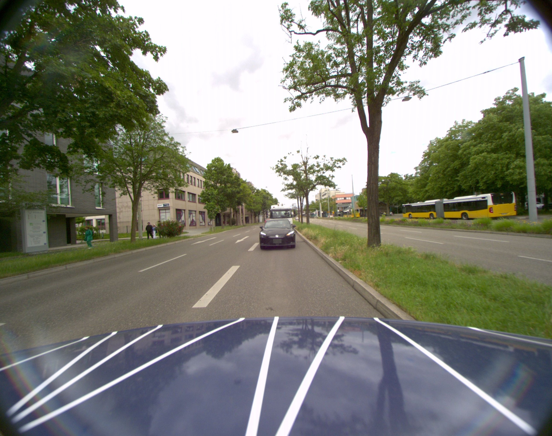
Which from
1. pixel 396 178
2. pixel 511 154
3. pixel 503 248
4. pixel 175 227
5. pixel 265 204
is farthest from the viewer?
pixel 265 204

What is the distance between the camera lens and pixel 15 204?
10904 mm

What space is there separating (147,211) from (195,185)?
397 inches

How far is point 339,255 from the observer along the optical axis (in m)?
6.78

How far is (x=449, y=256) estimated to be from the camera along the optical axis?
7.58 meters

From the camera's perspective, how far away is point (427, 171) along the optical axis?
125 feet

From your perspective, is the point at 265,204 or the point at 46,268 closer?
the point at 46,268

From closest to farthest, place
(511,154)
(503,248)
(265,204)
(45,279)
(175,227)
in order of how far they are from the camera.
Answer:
(45,279)
(503,248)
(175,227)
(511,154)
(265,204)

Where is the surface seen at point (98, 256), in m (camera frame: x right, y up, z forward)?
(-8.04, -1.64, 8.75)

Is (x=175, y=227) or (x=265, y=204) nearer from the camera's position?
(x=175, y=227)

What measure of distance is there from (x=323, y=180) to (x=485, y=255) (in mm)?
18097

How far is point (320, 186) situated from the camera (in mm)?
28584

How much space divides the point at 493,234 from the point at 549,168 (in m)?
17.8

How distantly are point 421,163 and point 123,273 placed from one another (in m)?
49.4

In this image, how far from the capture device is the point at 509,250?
844cm

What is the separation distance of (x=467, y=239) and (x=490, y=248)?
379 centimetres

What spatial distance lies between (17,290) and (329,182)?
2402 centimetres

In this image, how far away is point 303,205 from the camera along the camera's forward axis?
117 ft

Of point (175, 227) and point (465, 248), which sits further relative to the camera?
point (175, 227)

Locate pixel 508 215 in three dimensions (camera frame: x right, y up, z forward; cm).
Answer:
(2569, 55, 2151)

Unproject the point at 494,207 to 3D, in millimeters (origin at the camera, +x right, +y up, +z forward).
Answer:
(24269, 1431, 21609)

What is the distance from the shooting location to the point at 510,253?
786cm

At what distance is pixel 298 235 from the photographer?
17287 millimetres
